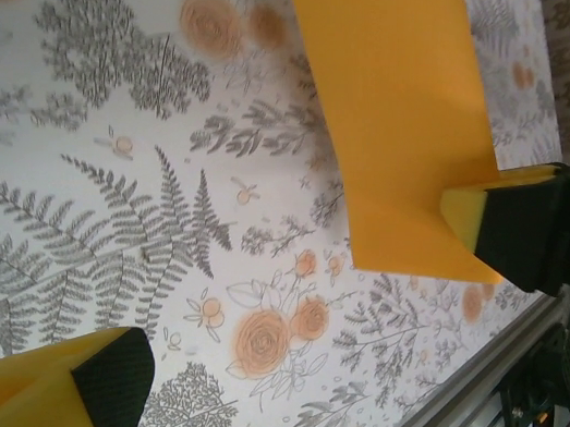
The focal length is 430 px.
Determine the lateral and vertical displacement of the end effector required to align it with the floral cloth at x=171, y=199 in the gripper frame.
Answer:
left by 3.8in, then down by 1.3in
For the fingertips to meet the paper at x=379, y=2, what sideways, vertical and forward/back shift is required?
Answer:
right by 0.6in, then up by 2.5in, then forward by 6.9in
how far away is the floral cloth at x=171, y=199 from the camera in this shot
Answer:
9.0in
